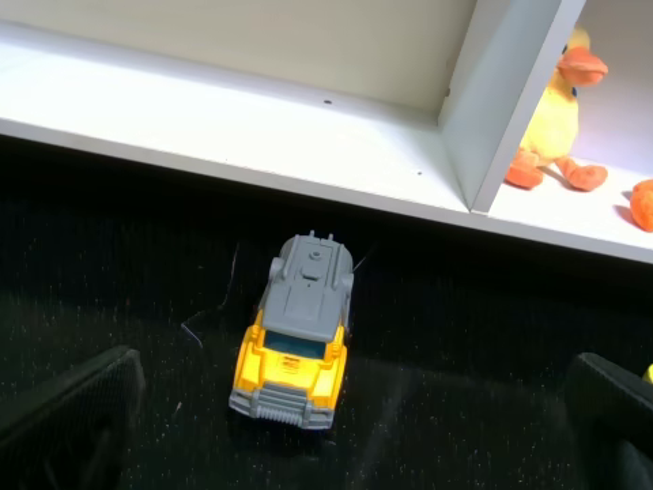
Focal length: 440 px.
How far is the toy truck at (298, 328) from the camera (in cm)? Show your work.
Actual span: about 10.6 cm
Edge pixels: (279, 421), (318, 239)
Span in pixels = sqrt((318 - 279)^2 + (421 - 239)^2) = 186 px
Depth = focal length * actual span / span in pixels = 440 * 10.6 / 186 = 25.1 cm
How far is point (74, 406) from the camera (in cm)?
7.4
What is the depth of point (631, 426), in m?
0.075
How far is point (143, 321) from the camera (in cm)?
29.5
